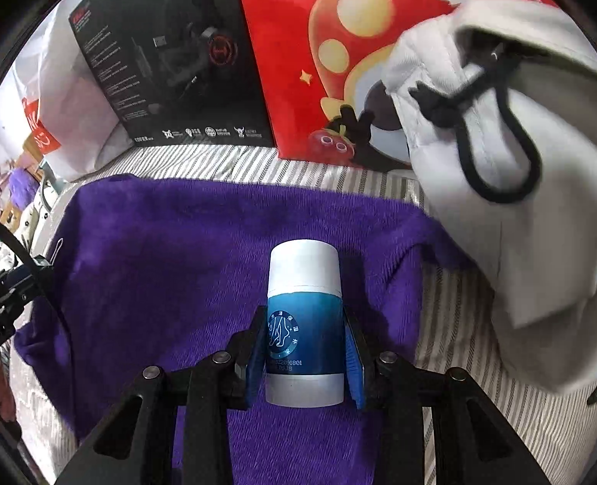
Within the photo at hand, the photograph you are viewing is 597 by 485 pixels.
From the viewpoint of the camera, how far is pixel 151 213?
164mm

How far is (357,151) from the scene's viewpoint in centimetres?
15.1

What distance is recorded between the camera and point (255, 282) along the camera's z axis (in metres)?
0.14

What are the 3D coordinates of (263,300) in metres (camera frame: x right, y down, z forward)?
(-0.020, 0.034, 0.133)

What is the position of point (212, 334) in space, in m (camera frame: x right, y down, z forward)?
(-0.052, 0.054, 0.128)

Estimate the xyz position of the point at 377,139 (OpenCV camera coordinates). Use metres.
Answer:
(0.050, -0.066, 0.136)

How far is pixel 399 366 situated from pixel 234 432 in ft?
0.34

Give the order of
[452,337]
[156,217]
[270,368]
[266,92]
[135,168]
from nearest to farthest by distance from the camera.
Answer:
[270,368]
[452,337]
[266,92]
[156,217]
[135,168]

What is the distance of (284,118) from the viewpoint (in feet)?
0.50

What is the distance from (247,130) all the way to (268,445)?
235 millimetres

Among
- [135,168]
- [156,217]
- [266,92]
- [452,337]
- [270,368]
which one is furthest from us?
[135,168]

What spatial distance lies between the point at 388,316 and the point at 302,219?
6.8 centimetres

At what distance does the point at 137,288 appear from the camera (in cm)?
14.7

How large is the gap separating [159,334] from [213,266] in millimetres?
61

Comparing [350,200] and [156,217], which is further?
[156,217]

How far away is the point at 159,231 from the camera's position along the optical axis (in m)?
0.17

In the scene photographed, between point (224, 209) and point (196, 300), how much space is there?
6.1cm

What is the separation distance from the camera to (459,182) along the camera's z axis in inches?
2.44

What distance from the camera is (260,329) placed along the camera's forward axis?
0.300 feet

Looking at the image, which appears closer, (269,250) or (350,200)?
(350,200)

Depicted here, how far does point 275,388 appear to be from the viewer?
83 millimetres

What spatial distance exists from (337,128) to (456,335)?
0.15 meters
